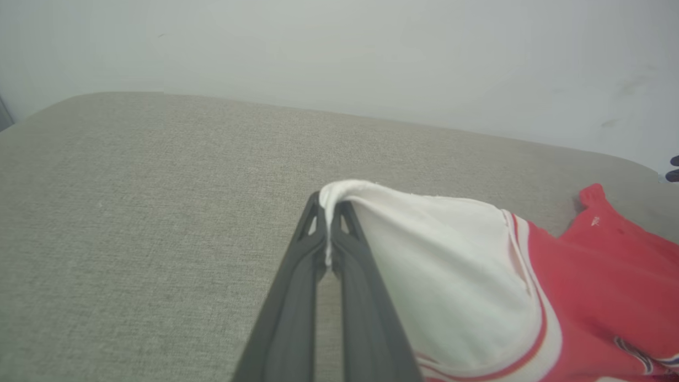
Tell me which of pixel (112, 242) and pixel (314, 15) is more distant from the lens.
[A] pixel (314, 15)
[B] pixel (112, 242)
A
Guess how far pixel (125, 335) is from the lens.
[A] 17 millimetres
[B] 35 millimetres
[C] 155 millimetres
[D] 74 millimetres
C
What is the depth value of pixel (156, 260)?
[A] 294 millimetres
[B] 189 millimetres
B
